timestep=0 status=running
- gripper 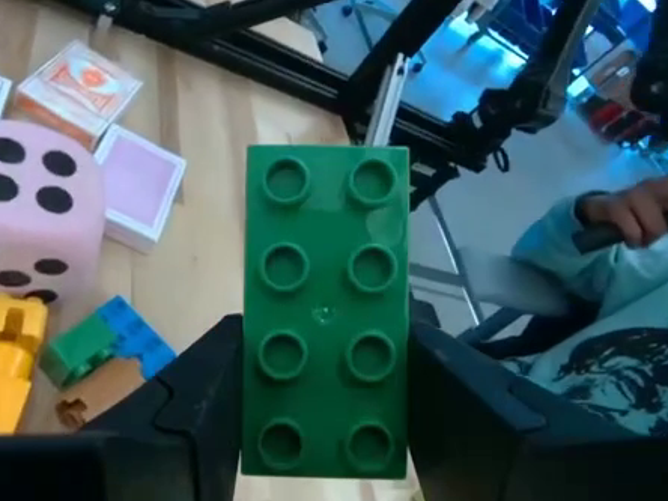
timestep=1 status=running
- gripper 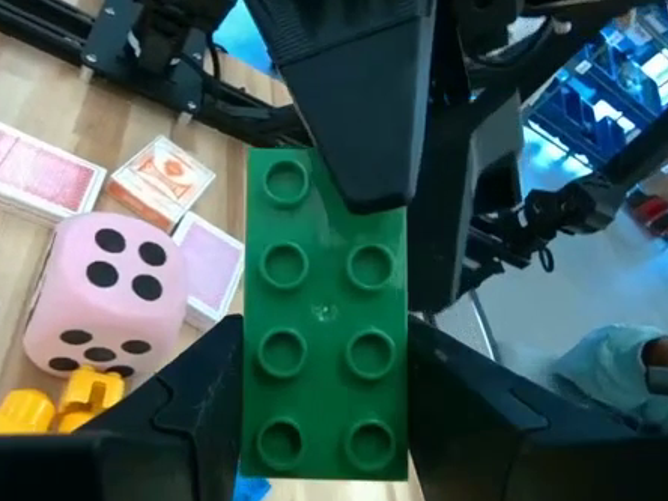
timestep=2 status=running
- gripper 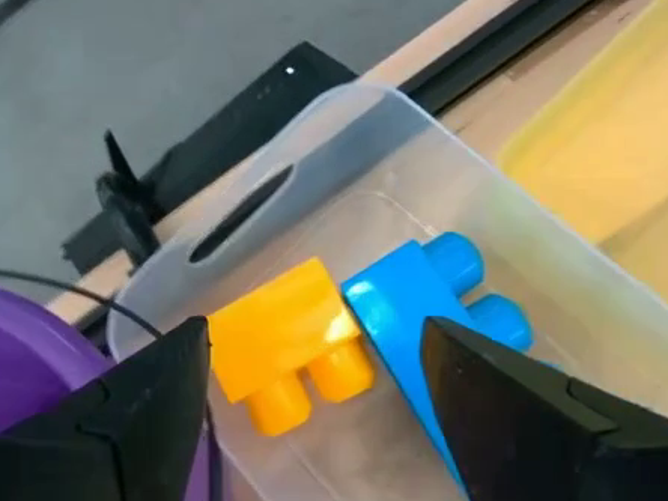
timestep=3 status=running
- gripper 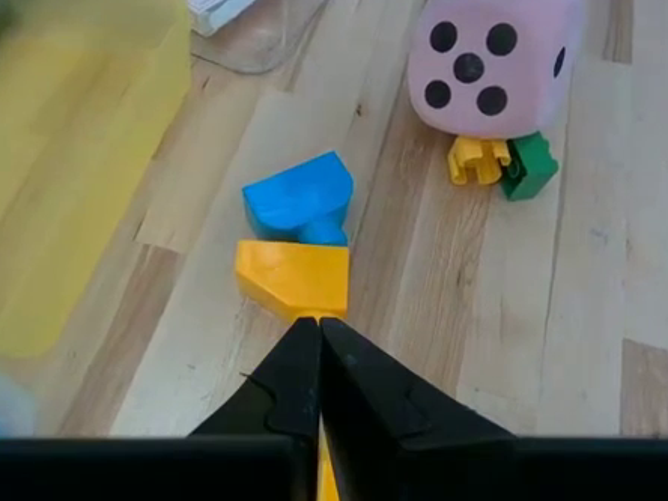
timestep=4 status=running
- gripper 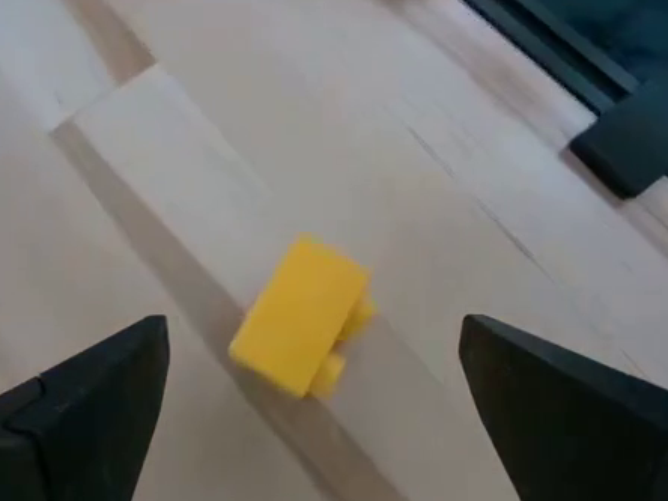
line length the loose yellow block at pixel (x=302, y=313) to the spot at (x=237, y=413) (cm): 4
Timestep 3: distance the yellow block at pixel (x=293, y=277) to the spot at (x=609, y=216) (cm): 22
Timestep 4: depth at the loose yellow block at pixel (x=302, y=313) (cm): 11
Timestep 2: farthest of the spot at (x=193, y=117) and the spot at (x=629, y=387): spot at (x=193, y=117)
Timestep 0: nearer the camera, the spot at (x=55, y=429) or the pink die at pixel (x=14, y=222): pink die at pixel (x=14, y=222)
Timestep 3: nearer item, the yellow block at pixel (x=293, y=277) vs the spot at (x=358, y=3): yellow block at pixel (x=293, y=277)
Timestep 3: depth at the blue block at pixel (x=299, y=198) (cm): 29
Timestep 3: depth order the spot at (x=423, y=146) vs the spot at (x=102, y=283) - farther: spot at (x=423, y=146)
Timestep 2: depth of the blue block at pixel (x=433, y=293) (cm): 20
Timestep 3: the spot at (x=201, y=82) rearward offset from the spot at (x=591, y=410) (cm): 8
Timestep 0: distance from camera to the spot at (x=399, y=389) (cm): 9
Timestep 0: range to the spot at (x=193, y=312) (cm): 34
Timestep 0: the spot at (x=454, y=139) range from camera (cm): 79
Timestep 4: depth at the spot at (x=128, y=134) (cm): 15
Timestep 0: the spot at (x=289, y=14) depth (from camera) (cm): 51
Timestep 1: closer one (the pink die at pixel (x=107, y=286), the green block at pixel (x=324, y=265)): green block
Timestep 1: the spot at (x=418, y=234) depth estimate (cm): 12
